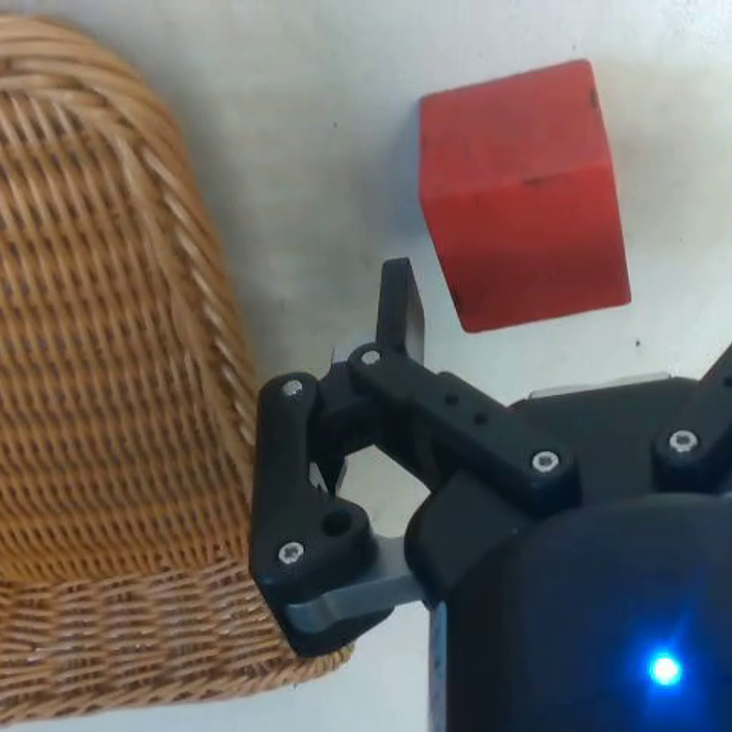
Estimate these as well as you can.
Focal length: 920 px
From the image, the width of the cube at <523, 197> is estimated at 0.05 meters.
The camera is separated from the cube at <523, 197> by 0.23 meters.
